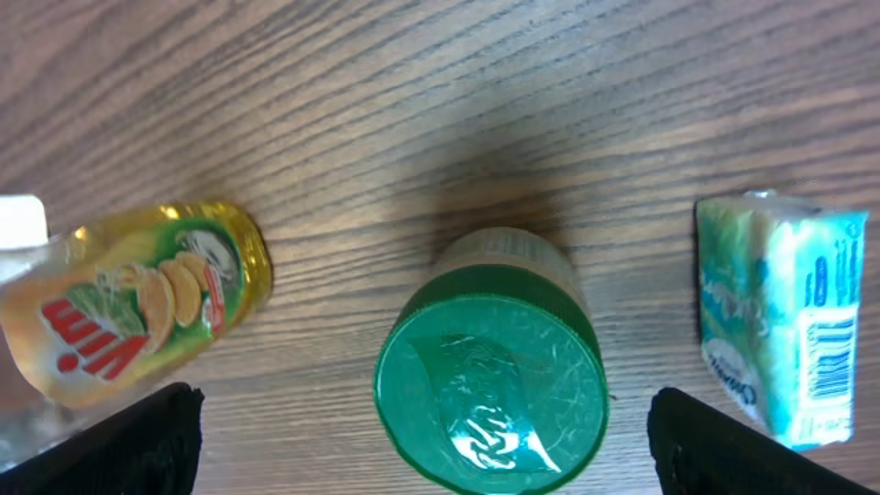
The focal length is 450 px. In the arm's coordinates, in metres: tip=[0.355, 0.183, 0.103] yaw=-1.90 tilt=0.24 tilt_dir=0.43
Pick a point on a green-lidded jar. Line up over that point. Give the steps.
Green-lidded jar: pixel (490, 385)
Where the gripper would land: (453, 348)
Error right in the picture ≈ 0.011 m
Error up in the picture ≈ -0.010 m
Picture right, in the arm's axes = (cos(yaw), sin(yaw)) = (cos(-1.90), sin(-1.90)) = (-0.323, -0.946)
Picture up, in the arm's axes = (-sin(yaw), cos(yaw)) = (0.946, -0.323)
Move = error right × picture right + error up × picture up = 0.011 × (-0.323, -0.946) + (-0.010) × (0.946, -0.323) = (-0.013, -0.007) m
Target = tip + move = (0.355, 0.183) + (-0.013, -0.007) = (0.342, 0.176) m
Distance to move = √((-0.013)² + (-0.007)²) = 0.015 m
Lined up already (within 0.02 m)? 0.015 < 0.02, so yes
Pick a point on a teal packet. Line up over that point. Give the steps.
Teal packet: pixel (780, 245)
Where the gripper would land: (453, 348)
Error right in the picture ≈ 0.093 m
Error up in the picture ≈ 0.025 m
Picture right, in the arm's axes = (cos(yaw), sin(yaw)) = (cos(-1.90), sin(-1.90)) = (-0.323, -0.946)
Picture up, in the arm's axes = (-sin(yaw), cos(yaw)) = (0.946, -0.323)
Move = error right × picture right + error up × picture up = 0.093 × (-0.323, -0.946) + 0.025 × (0.946, -0.323) = (-0.006, -0.096) m
Target = tip + move = (0.355, 0.183) + (-0.006, -0.096) = (0.349, 0.087) m
Distance to move = √((-0.006)² + (-0.096)²) = 0.096 m
Lined up already (within 0.02 m)? 0.096 ≥ 0.02, so no
